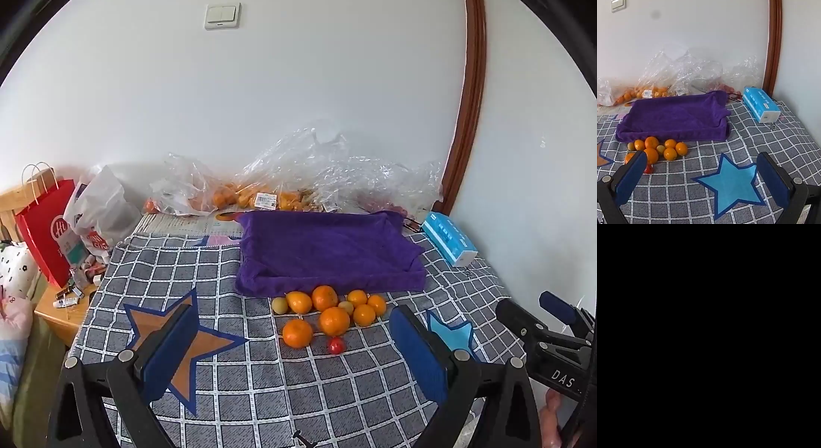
the blue star at (730, 184) depth from viewpoint: 0.256 m
point (672, 191) distance from the blue star at (730, 184): 0.129 m
est. distance point (625, 122) to point (677, 84): 0.267 m
viewer distance to point (672, 191): 0.231 m
further back: point (708, 175) or point (695, 116): point (695, 116)
viewer distance to point (625, 122): 0.364 m
